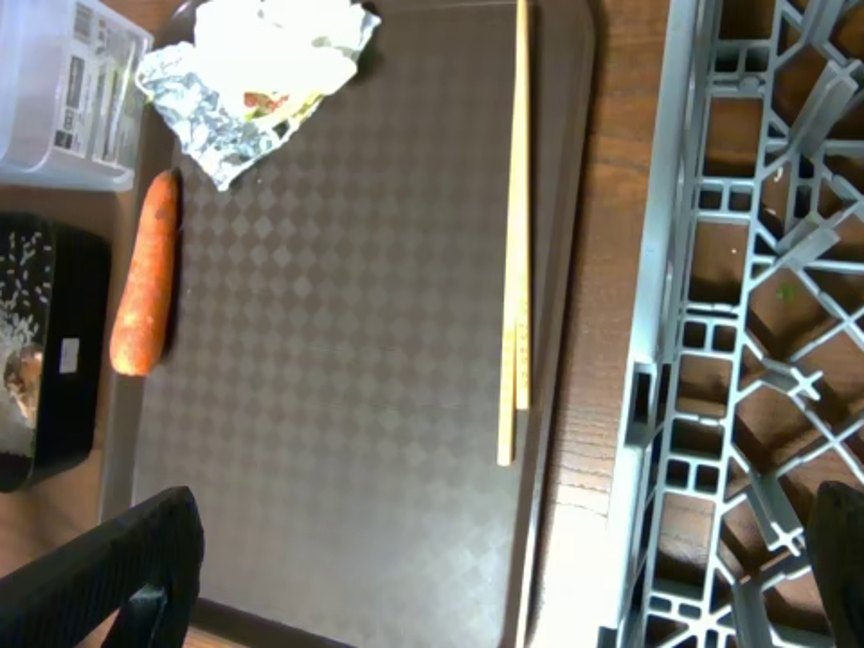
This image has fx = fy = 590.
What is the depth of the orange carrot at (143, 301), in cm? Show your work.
Actual size ≈ 13.5 cm
Edge pixels: (132, 375), (164, 171)
Size in the image = √((164 - 132)² + (375 - 171)²) = 206 px
Depth = focal length · actual size / size in the image = 590 · 13.5 / 206 = 38.7 cm
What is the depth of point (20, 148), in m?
0.327
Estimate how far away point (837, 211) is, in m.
0.262
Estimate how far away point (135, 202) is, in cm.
39.8
